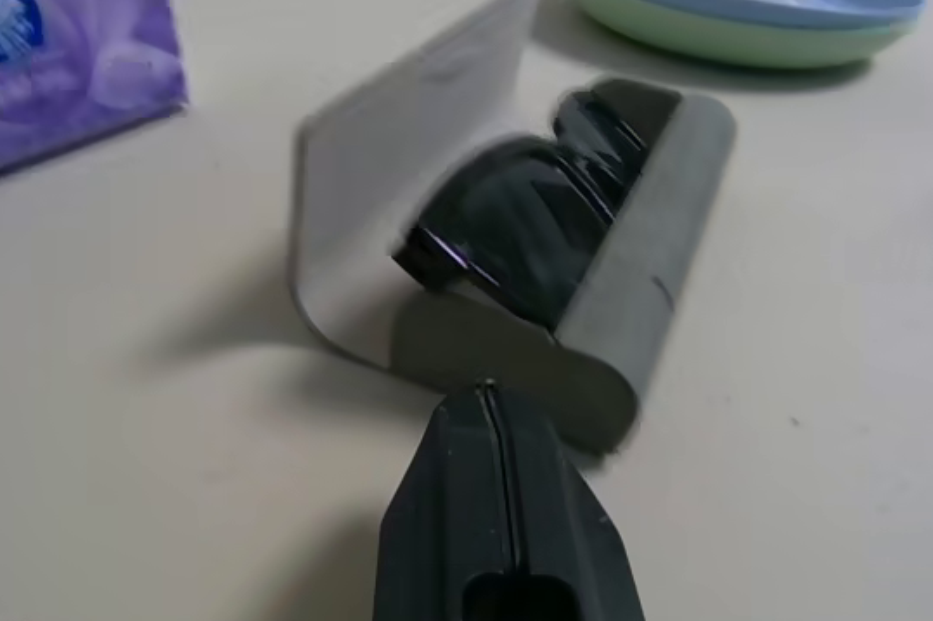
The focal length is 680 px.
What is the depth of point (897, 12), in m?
0.311
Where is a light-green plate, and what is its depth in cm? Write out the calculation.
Pixel: (733, 42)
Opposite edges: (580, 4), (874, 51)
Apparent span = √((874 − 580)² + (51 − 4)²) = 298 px
True span ≈ 14.1 cm
Depth = focal length × true span / apparent span = 680 × 14.1 / 298 = 32.2 cm
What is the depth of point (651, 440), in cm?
15.6
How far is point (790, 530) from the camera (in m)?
0.141
